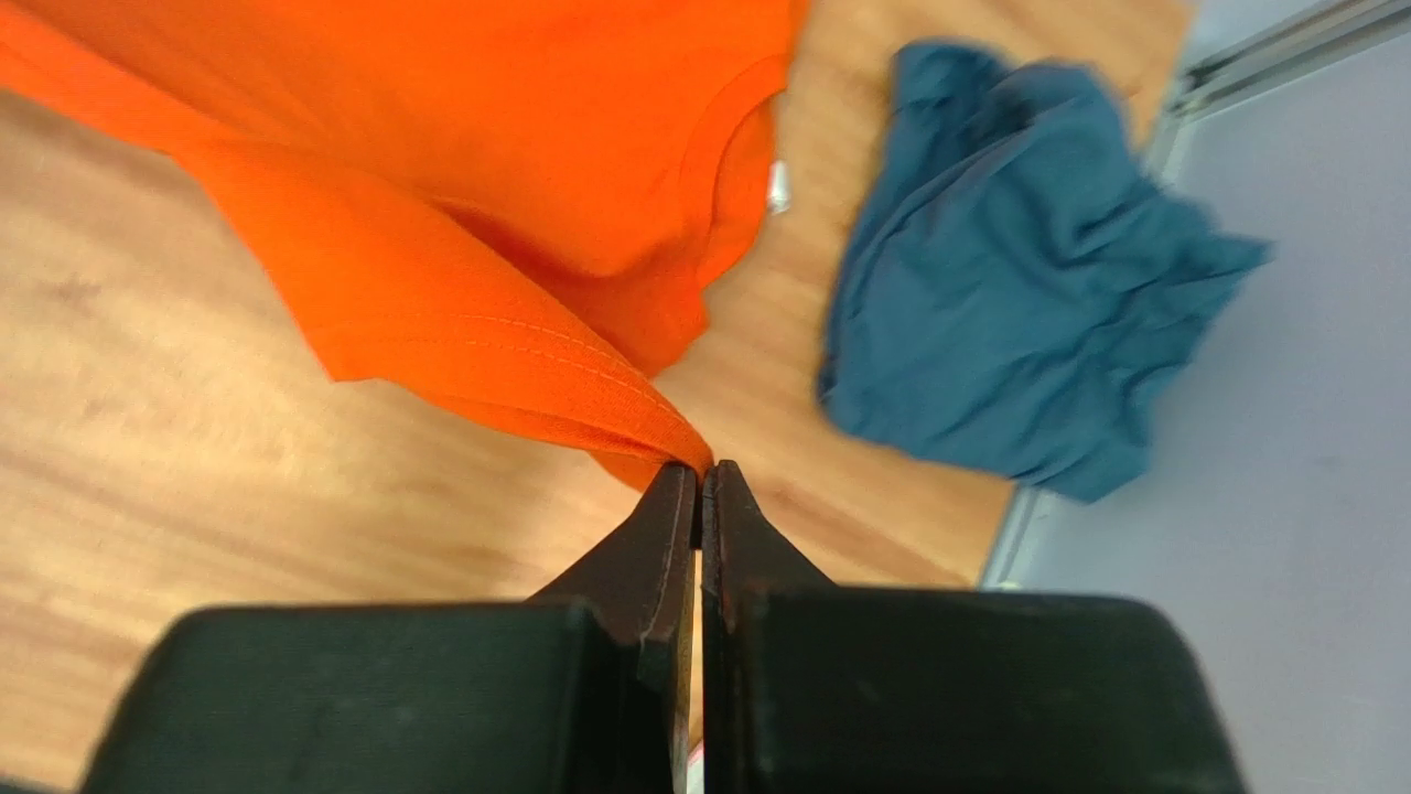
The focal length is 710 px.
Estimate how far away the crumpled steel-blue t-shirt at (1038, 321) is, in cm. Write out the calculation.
Actual span ≈ 21.9 cm
Opposite edges: (998, 477), (1101, 83)
Span in pixels = √((1101 - 998)² + (477 - 83)²) = 407 px
Depth = focal length · actual span / span in pixels = 710 · 21.9 / 407 = 38.2 cm
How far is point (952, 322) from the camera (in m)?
0.410
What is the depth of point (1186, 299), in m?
0.403
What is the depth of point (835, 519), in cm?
42.5
